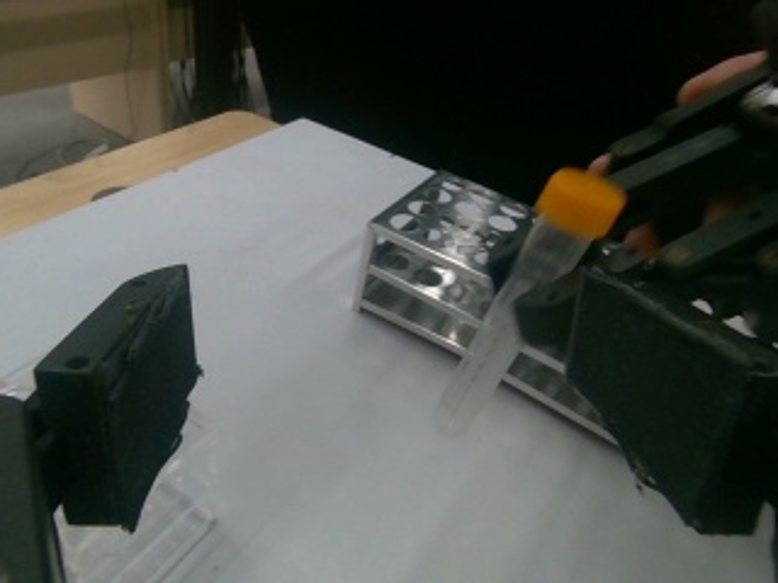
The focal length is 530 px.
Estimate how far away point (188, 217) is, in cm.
43.6
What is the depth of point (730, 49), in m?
0.761
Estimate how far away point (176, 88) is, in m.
1.769
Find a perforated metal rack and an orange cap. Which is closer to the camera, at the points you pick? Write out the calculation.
Perforated metal rack: pixel (426, 290), depth ≈ 32.6 cm
Orange cap: pixel (579, 202), depth ≈ 14.3 cm
Compare the depths: 14.3 < 32.6
Closer: orange cap
